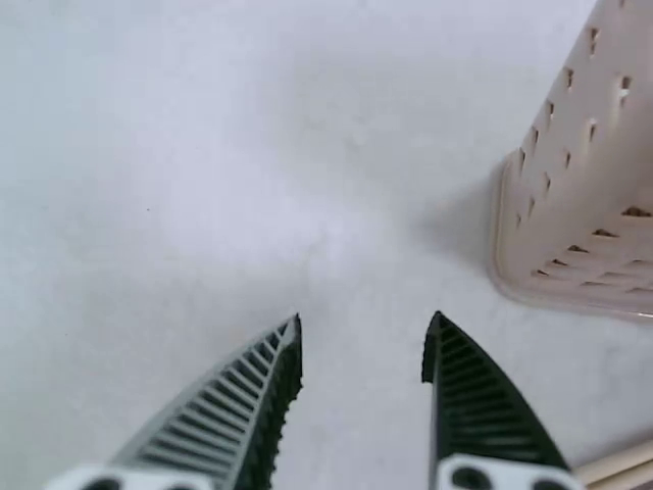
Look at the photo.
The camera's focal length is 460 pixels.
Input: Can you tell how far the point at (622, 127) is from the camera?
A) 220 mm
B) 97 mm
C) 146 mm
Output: B) 97 mm
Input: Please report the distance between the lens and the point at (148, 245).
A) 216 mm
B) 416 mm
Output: A) 216 mm
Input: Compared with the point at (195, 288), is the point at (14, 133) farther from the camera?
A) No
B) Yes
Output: B) Yes
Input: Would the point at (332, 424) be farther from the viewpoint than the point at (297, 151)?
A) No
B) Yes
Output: A) No
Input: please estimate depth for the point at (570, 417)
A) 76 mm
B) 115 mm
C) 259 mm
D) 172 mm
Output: D) 172 mm
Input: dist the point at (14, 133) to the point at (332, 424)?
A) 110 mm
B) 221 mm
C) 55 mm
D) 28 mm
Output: B) 221 mm
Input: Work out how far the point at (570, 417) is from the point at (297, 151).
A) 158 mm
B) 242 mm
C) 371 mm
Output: A) 158 mm
